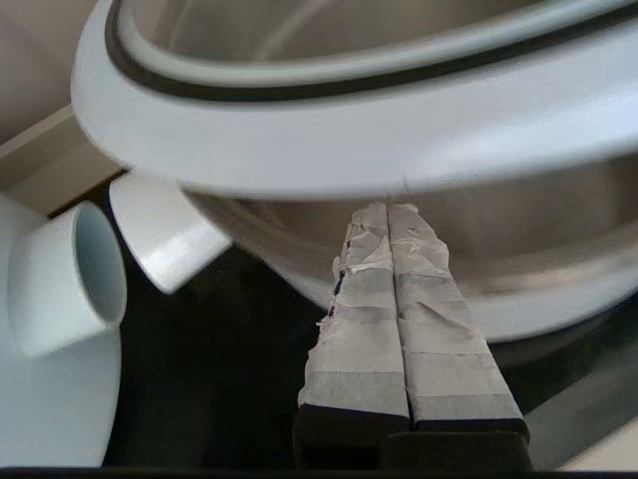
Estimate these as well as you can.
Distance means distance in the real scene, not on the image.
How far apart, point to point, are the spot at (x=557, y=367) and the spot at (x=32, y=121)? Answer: 489 mm
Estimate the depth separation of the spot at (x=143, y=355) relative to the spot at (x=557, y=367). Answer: 72 mm
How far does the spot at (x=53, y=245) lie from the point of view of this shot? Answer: 246 mm
